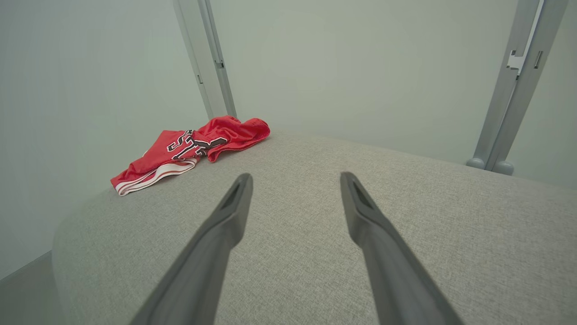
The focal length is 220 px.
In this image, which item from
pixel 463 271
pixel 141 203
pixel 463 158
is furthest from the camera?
pixel 463 158

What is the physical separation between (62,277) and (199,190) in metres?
0.183

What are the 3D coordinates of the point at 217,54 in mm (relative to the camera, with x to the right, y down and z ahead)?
(-267, -401, 831)

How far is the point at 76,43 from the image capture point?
1.792ft

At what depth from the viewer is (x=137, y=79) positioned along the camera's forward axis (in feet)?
2.194

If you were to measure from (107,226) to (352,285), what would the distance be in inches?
12.60

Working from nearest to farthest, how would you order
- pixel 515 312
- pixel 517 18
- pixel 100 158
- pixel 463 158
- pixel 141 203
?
1. pixel 515 312
2. pixel 141 203
3. pixel 517 18
4. pixel 463 158
5. pixel 100 158

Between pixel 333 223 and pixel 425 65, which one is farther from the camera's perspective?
pixel 425 65

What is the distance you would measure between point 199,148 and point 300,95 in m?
0.421

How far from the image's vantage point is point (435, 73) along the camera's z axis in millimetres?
491

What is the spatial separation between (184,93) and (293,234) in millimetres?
733

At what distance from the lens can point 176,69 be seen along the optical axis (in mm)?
747

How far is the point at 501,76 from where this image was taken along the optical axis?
430 mm

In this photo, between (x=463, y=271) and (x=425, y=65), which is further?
(x=425, y=65)

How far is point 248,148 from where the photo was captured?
0.428m

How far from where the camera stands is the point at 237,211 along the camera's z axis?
0.085m

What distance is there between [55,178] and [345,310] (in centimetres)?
78.3

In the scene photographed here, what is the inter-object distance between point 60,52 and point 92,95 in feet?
0.388

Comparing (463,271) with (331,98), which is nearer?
(463,271)

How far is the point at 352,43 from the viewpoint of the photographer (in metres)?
0.559

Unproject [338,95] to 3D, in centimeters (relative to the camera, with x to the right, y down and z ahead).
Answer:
(14.8, -19.2, 64.6)

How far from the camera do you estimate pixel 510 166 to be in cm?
49.2

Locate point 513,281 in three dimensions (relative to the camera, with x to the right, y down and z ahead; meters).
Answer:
(0.179, 0.096, 0.166)
